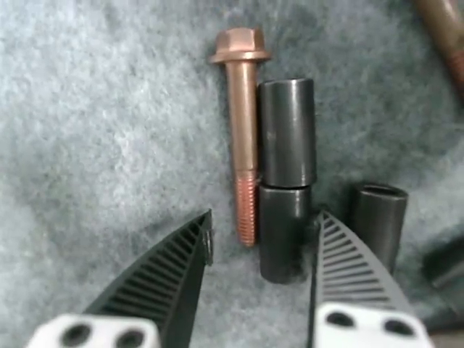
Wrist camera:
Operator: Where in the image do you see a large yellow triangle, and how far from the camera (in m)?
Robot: The camera can't see the large yellow triangle from here.
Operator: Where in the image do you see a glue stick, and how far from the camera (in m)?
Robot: I don't see the glue stick anywhere in the frame.
